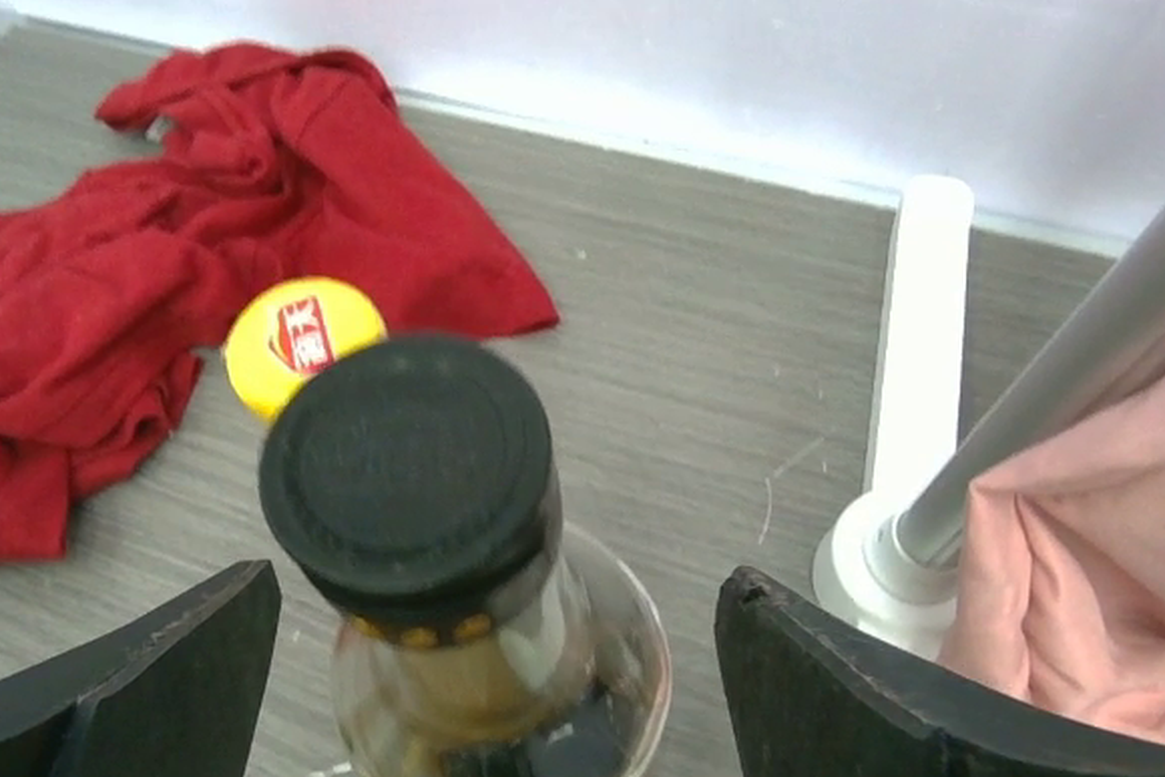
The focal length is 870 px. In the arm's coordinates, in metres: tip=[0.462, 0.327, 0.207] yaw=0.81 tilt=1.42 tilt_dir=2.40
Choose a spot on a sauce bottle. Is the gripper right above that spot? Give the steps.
Sauce bottle: at (501, 651)
Spot straight below the gripper: (488, 585)
Gap right in the image ~ 0.006 m
Gap up in the image ~ -0.024 m
Image right, in the arm's axes = (cos(yaw), sin(yaw)) = (cos(0.81), sin(0.81)) = (0.689, 0.724)
Image up, in the arm's axes = (-sin(yaw), cos(yaw)) = (-0.724, 0.689)
Move = gap right * image right + gap up * image up = 0.006 * (0.689, 0.724) + (-0.024) * (-0.724, 0.689) = (0.022, -0.012) m
New position = tip + move = (0.462, 0.327) + (0.022, -0.012) = (0.484, 0.315) m
Distance to move = sqrt(0.022**2 + (-0.012)**2) = 0.025 m
Lined up (within 0.02 m)? 0.025 >= 0.02, so no
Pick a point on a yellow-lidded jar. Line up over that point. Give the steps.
Yellow-lidded jar: at (312, 320)
Spot straight below the gripper: (488, 585)
Gap right in the image ~ -0.035 m
Gap up in the image ~ 0.056 m
Image right, in the arm's axes = (cos(yaw), sin(yaw)) = (cos(0.81), sin(0.81)) = (0.689, 0.724)
Image up, in the arm's axes = (-sin(yaw), cos(yaw)) = (-0.724, 0.689)
Move = gap right * image right + gap up * image up = -0.035 * (0.689, 0.724) + 0.056 * (-0.724, 0.689) = (-0.065, 0.013) m
New position = tip + move = (0.462, 0.327) + (-0.065, 0.013) = (0.397, 0.340) m
Distance to move = sqrt((-0.065)**2 + 0.013**2) = 0.066 m
Lined up before the move (within 0.02 m)? 0.066 >= 0.02, so no
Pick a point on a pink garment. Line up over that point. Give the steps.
Pink garment: at (1163, 561)
Spot straight below the gripper: (488, 585)
Gap right in the image ~ 0.145 m
Gap up in the image ~ 0.022 m
Image right, in the arm's axes = (cos(yaw), sin(yaw)) = (cos(0.81), sin(0.81)) = (0.689, 0.724)
Image up, in the arm's axes = (-sin(yaw), cos(yaw)) = (-0.724, 0.689)
Move = gap right * image right + gap up * image up = 0.145 * (0.689, 0.724) + 0.022 * (-0.724, 0.689) = (0.084, 0.120) m
New position = tip + move = (0.462, 0.327) + (0.084, 0.120) = (0.546, 0.447) m
Distance to move = sqrt(0.084**2 + 0.120**2) = 0.146 m
Lined up before the move (within 0.02 m)? 0.146 >= 0.02, so no
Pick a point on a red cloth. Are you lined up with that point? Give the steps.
Red cloth: at (5, 398)
Spot straight below the gripper: (488, 585)
Gap right in the image ~ -0.223 m
Gap up in the image ~ 0.155 m
Image right, in the arm's axes = (cos(yaw), sin(yaw)) = (cos(0.81), sin(0.81)) = (0.689, 0.724)
Image up, in the arm's axes = (-sin(yaw), cos(yaw)) = (-0.724, 0.689)
Move = gap right * image right + gap up * image up = -0.223 * (0.689, 0.724) + 0.155 * (-0.724, 0.689) = (-0.266, -0.055) m
New position = tip + move = (0.462, 0.327) + (-0.266, -0.055) = (0.196, 0.272) m
Distance to move = sqrt((-0.266)**2 + (-0.055)**2) = 0.272 m
Lined up (within 0.02 m)? 0.272 >= 0.02, so no
